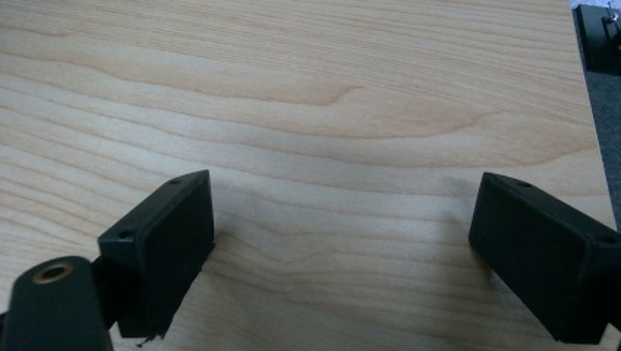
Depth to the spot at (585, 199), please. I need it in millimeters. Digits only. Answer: 106
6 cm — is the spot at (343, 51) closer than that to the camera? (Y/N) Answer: N
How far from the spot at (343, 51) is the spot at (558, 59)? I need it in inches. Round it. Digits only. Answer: 4
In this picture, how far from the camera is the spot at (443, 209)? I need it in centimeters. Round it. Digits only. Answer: 10
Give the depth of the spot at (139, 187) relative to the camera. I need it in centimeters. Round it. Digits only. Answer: 11
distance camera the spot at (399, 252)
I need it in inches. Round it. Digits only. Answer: 4
